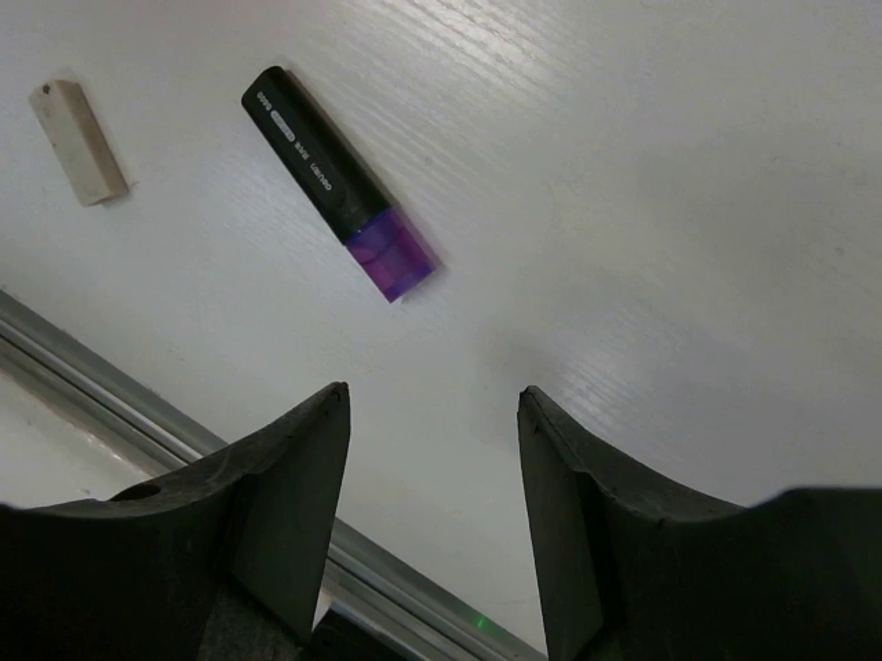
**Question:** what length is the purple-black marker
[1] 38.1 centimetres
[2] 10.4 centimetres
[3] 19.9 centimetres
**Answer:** 2

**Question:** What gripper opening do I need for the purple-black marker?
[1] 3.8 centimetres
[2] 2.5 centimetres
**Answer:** 2

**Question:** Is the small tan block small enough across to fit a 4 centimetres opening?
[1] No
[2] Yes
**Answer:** 2

